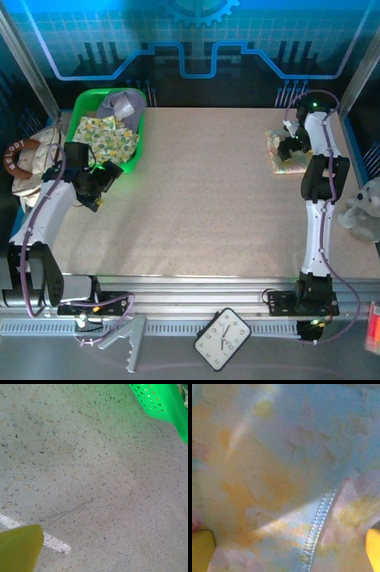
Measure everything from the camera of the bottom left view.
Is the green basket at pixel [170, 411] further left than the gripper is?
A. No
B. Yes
A.
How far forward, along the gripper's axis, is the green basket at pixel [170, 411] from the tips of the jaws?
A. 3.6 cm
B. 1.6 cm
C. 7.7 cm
C.
